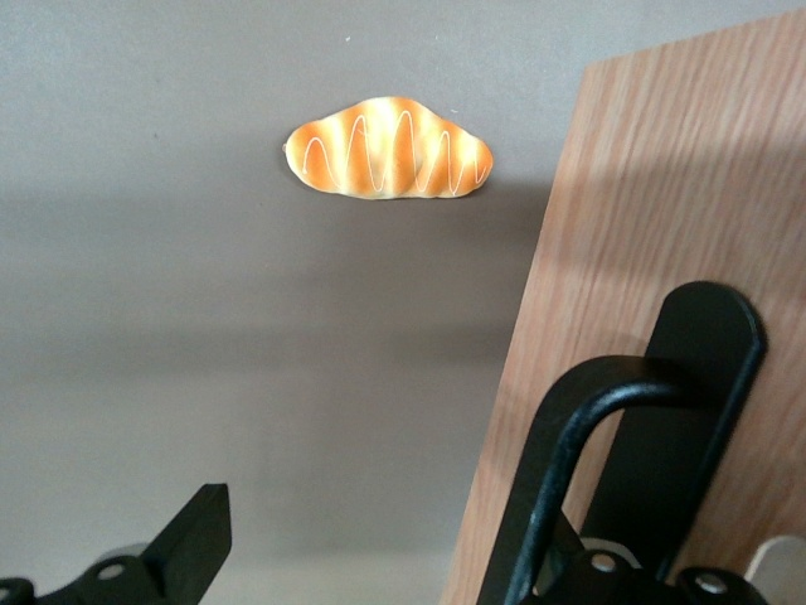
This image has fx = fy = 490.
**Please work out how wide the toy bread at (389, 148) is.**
Something like 2.4 inches.

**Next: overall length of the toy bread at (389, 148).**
It measures roughly 5.2 inches.

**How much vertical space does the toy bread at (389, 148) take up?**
It's 1.5 inches tall.

